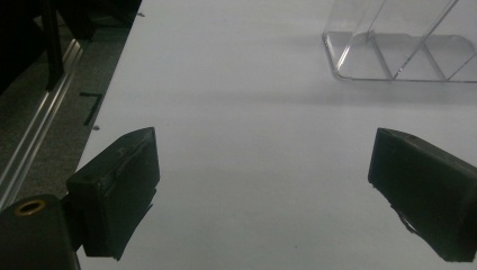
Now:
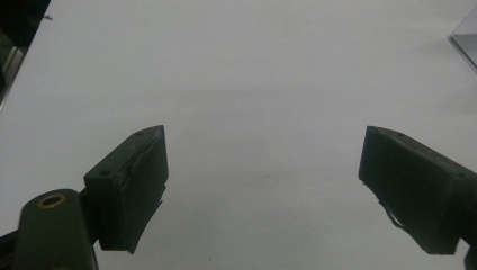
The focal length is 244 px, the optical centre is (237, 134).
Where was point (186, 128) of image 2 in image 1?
[267, 123]
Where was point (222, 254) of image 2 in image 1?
[306, 243]
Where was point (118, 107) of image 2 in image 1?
[205, 98]
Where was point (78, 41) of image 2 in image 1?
[166, 36]
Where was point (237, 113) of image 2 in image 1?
[315, 114]
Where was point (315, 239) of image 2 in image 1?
[396, 241]
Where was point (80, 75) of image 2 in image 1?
[170, 67]
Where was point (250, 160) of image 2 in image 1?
[329, 159]
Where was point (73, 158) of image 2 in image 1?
[168, 139]
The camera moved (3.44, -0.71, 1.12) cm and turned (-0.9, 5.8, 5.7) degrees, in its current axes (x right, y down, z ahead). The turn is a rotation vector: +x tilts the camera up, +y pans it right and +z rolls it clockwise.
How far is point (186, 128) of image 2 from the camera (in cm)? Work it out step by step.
Same point in image 1: (267, 123)
Lens distortion: small
With the camera's turn undone = (267, 123) rotated by (0.9, -5.8, -5.7) degrees = (241, 118)
Shift in x = 241 - 186 = 55 px
Pixels from centre = 241 - 237 = 4 px
Depth = (focal length · move right - pixels from centre · move ahead) / shift = (244 · 3.44 - 4 · 1.12) / 55 = (839.36 - 4.48) / 55 = 834.88 / 55 = 15.2 cm
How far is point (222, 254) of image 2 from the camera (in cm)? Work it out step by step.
Same point in image 1: (306, 243)
Lens distortion: small
With the camera's turn undone = (306, 243) rotated by (0.9, -5.8, -5.7) degrees = (290, 230)
Shift in x = 290 - 222 = 68 px
Pixels from centre = 290 - 237 = 53 px
Depth = (focal length · move right - pixels from centre · move ahead) / shift = (244 · 3.44 - 53 · 1.12) / 68 = (839.36 - 59.36) / 68 = 780 / 68 = 11.5 cm
